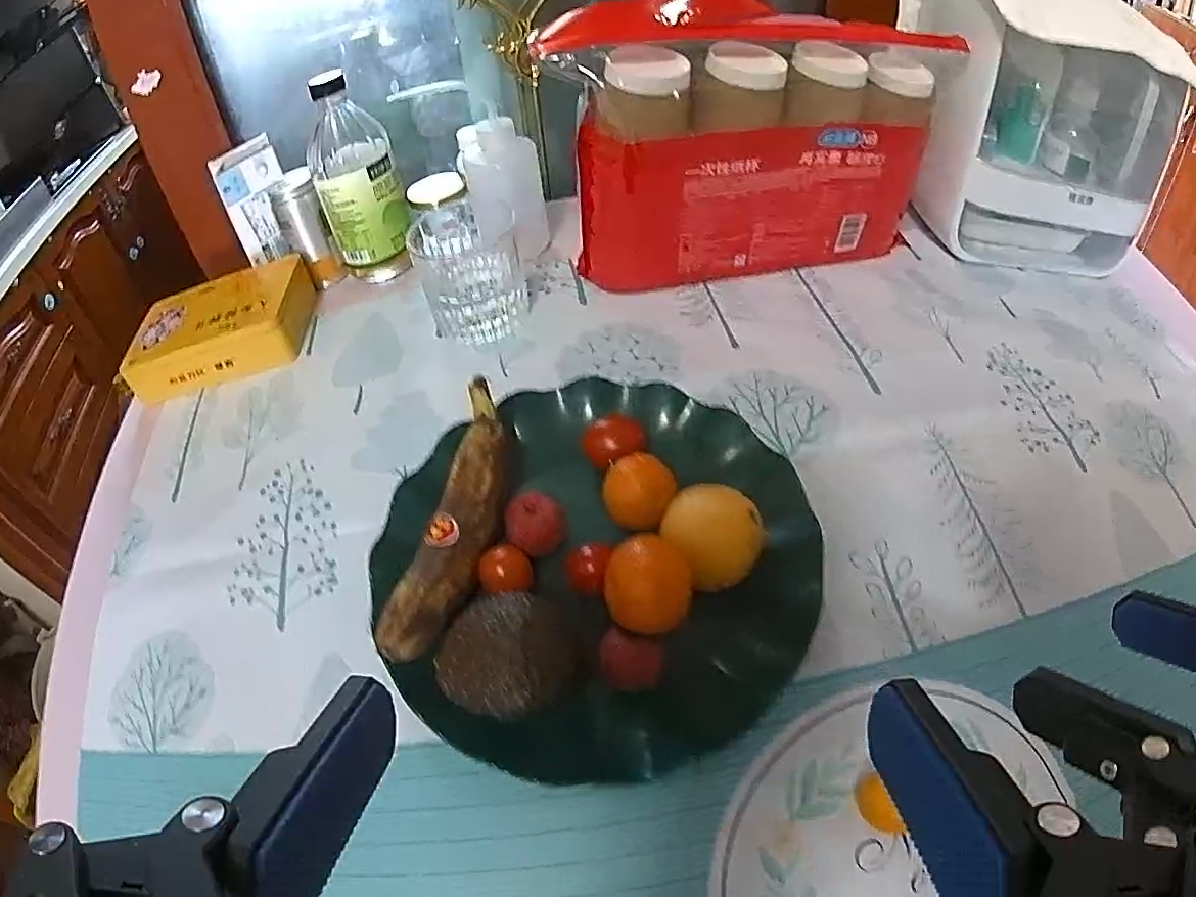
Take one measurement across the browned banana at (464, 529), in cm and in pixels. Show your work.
Real size ≈ 3.5 cm
Endpoints: (431, 517), (492, 540)
Size in the image = √((492 − 431)² + (540 − 517)²) = 65 px
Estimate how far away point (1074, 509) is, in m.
0.349
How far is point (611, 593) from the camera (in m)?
0.287
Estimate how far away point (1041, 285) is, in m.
0.481
